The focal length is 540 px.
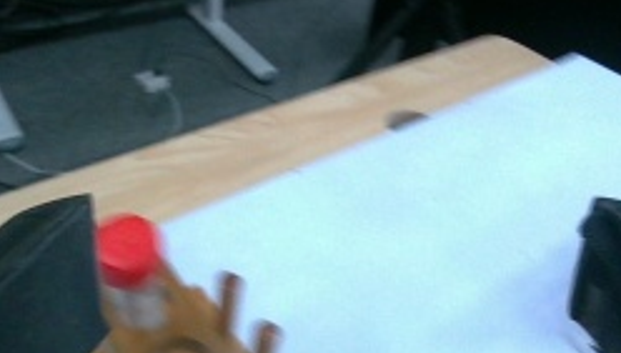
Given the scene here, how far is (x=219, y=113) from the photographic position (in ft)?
4.87

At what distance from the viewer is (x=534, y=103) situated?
52.1 cm

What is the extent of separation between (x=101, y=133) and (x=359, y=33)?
1011 millimetres

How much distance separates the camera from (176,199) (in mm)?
384

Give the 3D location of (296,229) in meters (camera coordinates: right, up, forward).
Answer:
(-0.009, -0.035, 0.354)

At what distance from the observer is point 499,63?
2.020 feet

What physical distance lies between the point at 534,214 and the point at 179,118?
1173 mm

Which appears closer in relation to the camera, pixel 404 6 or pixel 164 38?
pixel 404 6

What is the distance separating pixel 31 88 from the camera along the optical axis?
1460 mm

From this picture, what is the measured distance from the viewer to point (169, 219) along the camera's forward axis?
369 mm

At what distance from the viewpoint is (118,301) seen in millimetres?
167

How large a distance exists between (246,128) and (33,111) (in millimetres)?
1149

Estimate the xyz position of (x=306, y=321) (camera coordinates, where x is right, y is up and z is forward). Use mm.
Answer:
(-2, -81, 300)

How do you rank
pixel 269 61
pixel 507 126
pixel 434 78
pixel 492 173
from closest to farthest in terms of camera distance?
pixel 492 173
pixel 507 126
pixel 434 78
pixel 269 61

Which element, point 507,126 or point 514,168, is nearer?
point 514,168

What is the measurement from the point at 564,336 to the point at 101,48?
1.64 meters

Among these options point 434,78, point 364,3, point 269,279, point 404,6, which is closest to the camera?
point 269,279

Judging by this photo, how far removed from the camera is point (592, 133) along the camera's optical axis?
495 millimetres

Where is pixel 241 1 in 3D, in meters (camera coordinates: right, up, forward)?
(-0.261, 0.655, 2.052)

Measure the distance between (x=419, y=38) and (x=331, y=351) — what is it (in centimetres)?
144.6

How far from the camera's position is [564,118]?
0.51 metres

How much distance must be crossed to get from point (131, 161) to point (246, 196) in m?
0.10

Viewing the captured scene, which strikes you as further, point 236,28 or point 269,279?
point 236,28
